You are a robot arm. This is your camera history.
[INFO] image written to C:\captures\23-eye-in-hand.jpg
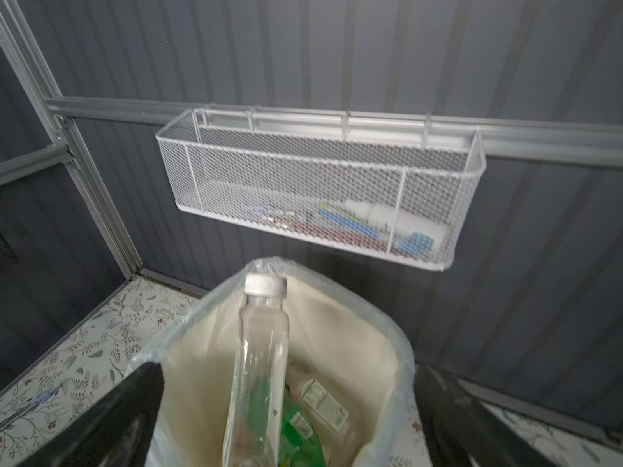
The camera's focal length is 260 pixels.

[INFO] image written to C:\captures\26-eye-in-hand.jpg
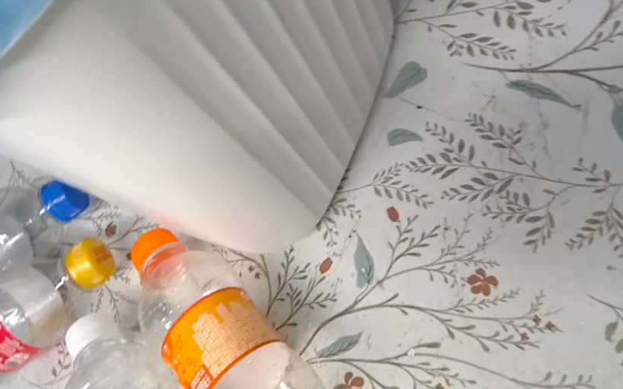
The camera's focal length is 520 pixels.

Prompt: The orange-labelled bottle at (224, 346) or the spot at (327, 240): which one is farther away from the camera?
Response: I'd go with the spot at (327, 240).

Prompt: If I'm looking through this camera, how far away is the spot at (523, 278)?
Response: 26.6cm, roughly.

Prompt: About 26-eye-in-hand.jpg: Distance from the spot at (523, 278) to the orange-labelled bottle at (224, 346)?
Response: Somewhere around 15.8cm.

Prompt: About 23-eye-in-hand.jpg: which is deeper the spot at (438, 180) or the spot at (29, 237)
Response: The spot at (29, 237) is deeper.

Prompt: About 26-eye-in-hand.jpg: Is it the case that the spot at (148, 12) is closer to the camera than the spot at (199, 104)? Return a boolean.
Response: True

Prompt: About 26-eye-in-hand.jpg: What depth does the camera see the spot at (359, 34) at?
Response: Somewhere near 28.3cm.

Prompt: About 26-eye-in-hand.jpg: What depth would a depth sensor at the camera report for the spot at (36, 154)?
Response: Looks like 17.4cm.

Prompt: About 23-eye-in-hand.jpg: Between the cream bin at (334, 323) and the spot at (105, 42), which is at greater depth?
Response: The spot at (105, 42) is farther.

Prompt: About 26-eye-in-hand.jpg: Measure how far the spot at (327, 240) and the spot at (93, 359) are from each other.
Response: About 15.2cm, straight-line.

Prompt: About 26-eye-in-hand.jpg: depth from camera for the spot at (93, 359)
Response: 30.7cm from the camera.

